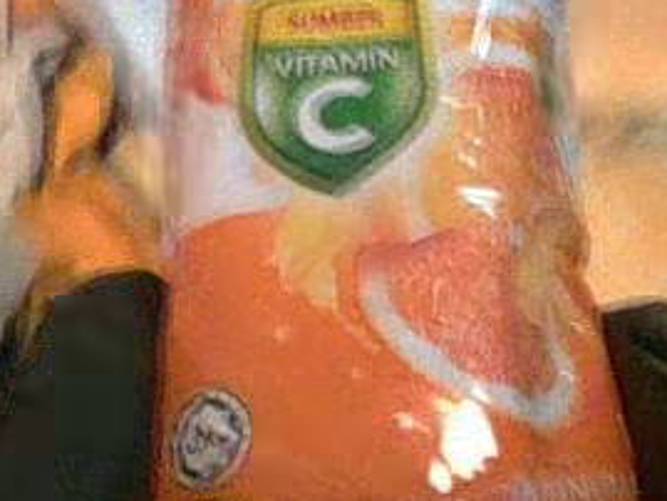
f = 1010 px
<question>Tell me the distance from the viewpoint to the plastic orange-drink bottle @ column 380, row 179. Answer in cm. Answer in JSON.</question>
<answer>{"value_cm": 8.1}</answer>
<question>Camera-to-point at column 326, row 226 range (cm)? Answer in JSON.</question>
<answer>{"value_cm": 8.0}</answer>
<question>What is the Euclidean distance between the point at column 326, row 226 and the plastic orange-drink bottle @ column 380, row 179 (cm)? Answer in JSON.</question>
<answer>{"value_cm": 0.6}</answer>
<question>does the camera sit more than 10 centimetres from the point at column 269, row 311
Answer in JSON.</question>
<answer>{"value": false}</answer>
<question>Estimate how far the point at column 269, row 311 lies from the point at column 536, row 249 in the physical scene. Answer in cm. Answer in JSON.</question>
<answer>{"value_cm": 2.3}</answer>
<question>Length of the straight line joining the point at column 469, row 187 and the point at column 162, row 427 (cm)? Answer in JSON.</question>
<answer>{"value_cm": 3.1}</answer>
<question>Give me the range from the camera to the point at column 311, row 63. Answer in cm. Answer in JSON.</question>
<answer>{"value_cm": 8.7}</answer>
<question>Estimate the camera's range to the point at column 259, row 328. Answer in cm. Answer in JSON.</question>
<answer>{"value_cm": 7.8}</answer>
